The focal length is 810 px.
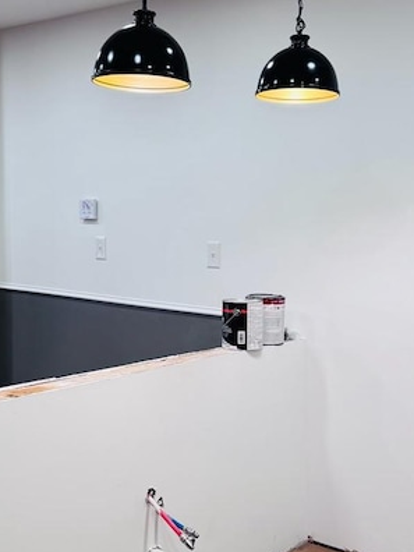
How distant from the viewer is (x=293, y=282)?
3558mm

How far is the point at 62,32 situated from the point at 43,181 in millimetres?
816

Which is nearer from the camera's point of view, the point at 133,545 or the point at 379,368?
the point at 133,545

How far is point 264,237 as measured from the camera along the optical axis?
362 cm

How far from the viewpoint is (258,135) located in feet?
11.9

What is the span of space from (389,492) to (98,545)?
1315 mm

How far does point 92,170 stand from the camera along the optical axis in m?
4.30

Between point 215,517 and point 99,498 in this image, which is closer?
point 99,498

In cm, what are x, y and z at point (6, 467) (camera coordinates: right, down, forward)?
(-56, 54, 227)

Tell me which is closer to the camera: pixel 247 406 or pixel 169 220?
pixel 247 406

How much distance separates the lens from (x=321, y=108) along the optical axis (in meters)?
3.42

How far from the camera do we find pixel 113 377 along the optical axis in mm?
2612

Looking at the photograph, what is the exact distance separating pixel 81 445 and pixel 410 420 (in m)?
1.41

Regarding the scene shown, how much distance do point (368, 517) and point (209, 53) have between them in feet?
7.13

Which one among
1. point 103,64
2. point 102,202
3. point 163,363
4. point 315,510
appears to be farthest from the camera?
point 102,202

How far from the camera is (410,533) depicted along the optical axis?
128 inches

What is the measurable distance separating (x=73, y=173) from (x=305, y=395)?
1.80 m

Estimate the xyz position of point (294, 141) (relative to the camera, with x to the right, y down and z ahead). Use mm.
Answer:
(376, -576, 3499)

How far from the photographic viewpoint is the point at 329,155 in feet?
11.2

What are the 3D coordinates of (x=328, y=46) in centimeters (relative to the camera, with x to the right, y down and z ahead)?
(50, -95, 341)

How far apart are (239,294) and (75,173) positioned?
49.6 inches

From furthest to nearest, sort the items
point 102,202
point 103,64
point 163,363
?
point 102,202
point 163,363
point 103,64

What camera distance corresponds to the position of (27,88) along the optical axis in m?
4.60
